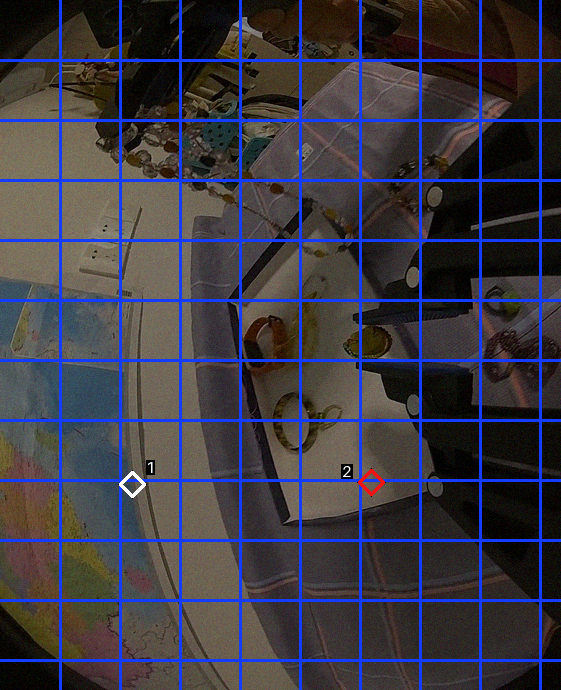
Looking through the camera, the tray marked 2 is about 0.20 m away.
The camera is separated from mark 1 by 0.24 m.
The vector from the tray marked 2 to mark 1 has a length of 0.27 m.
